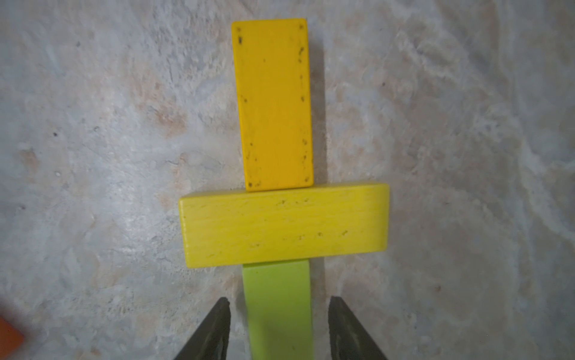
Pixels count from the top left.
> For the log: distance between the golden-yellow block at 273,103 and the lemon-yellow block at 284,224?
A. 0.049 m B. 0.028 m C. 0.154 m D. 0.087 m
A. 0.049 m
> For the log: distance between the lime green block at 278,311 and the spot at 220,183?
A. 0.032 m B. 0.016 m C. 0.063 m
C. 0.063 m
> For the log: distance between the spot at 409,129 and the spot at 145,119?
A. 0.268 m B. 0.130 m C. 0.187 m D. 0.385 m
B. 0.130 m
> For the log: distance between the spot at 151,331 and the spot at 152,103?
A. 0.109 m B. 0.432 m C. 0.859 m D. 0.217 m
A. 0.109 m
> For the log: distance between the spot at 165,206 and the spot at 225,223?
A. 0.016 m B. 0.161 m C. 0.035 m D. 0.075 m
C. 0.035 m
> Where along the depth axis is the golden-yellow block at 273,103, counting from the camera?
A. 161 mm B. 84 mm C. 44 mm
B. 84 mm
